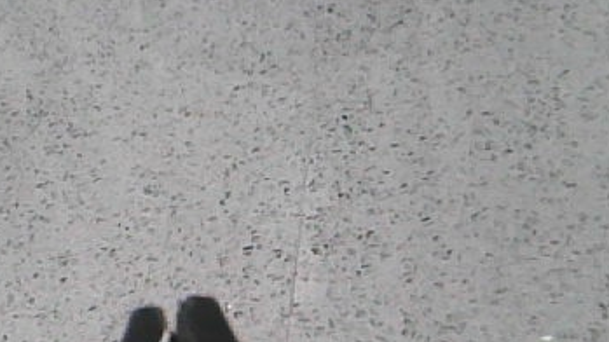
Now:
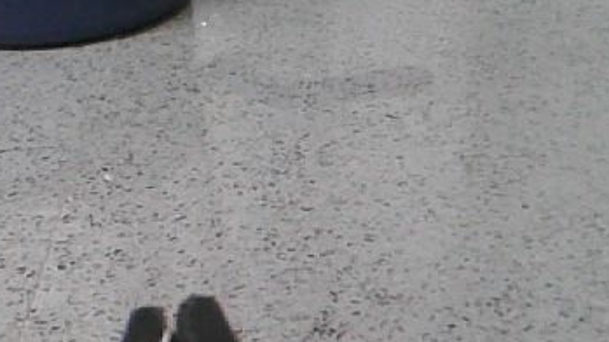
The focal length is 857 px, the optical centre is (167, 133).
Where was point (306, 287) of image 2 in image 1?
[571, 296]
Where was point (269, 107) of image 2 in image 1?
[520, 25]
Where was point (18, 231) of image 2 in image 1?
[267, 201]
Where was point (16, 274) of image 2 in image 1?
[273, 258]
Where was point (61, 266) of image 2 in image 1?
[315, 250]
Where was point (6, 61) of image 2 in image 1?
out of view
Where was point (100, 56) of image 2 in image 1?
out of view
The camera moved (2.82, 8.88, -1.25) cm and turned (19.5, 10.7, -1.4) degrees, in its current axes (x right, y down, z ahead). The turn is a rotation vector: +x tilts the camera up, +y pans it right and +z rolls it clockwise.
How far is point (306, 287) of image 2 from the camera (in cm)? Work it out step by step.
Same point in image 1: (571, 296)
Lens distortion: small
With the camera's turn undone = (571, 296) rotated by (-19.5, -10.7, 1.4) degrees = (419, 618)
Disparity in y = 618 - 287 = 331 px
Pixels from centre = 618 - 133 = 485 px
Depth = (focal length · move down - pixels from centre · move ahead) / disparity = (857 · 8.88 - 485 · (-1.25)) / 331 = (7610.16 - (-606.25)) / 331 = 8216.41 / 331 = 24.8 cm
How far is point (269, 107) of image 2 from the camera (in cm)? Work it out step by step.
Same point in image 1: (520, 25)
Lens distortion: small
With the camera's turn undone = (520, 25) rotated by (-19.5, -10.7, 1.4) degrees = (346, 325)
Disparity in y = 325 - 107 = 218 px
Pixels from centre = 325 - 133 = 192 px
Depth = (focal length · move down - pixels from centre · move ahead) / disparity = (857 · 8.88 - 192 · (-1.25)) / 218 = (7610.16 - (-240)) / 218 = 7850.16 / 218 = 36.0 cm
